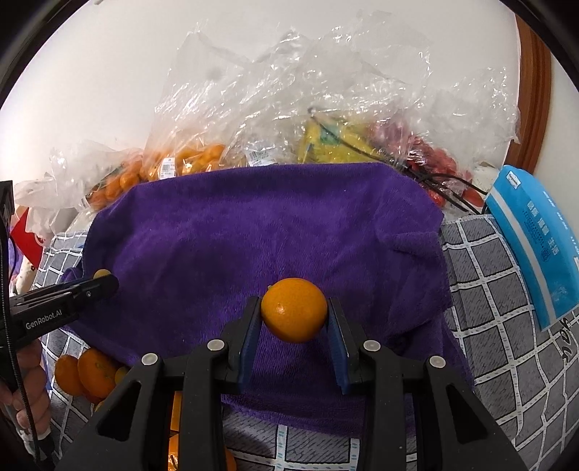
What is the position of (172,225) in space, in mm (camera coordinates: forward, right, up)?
(227, -138, 24)

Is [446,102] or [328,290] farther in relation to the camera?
[446,102]

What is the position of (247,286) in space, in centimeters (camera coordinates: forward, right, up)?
(16.5, -3.5, -3.0)

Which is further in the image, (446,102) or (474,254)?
(446,102)

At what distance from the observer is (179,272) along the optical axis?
18.0cm

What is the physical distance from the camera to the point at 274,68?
8.84 inches

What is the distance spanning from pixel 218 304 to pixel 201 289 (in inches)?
0.89

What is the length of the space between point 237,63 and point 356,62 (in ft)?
0.551

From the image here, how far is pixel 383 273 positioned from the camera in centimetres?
15.4

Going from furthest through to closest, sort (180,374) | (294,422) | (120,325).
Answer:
1. (120,325)
2. (294,422)
3. (180,374)

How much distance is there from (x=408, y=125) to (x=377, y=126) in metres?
0.039

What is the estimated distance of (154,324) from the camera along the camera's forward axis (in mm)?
147

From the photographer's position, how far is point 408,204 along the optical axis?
16.5 centimetres

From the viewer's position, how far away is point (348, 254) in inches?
6.80

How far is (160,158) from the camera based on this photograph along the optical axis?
0.294 meters

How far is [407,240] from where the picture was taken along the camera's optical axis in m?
0.128

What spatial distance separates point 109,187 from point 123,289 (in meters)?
0.264
